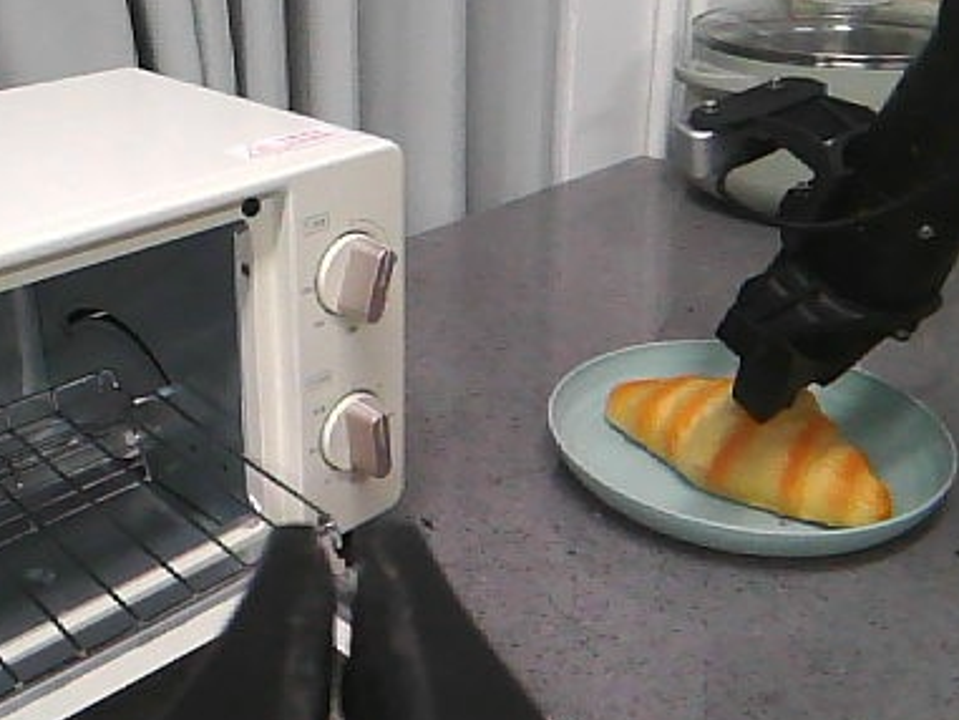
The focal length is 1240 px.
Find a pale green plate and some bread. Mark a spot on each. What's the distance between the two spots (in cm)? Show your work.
Pale green plate: at (907, 444), depth ≈ 65.5 cm
Bread: at (789, 464), depth ≈ 59.3 cm
Difference across the image ≈ 8.3 cm
Depth difference = 65.5 - 59.3 = 6.2 cm
Distance = √(difference across the image² + depth difference²) = √(8.3² + 6.2²) = 10.4 cm
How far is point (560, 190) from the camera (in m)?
1.072
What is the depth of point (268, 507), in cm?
52.3
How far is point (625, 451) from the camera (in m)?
0.658
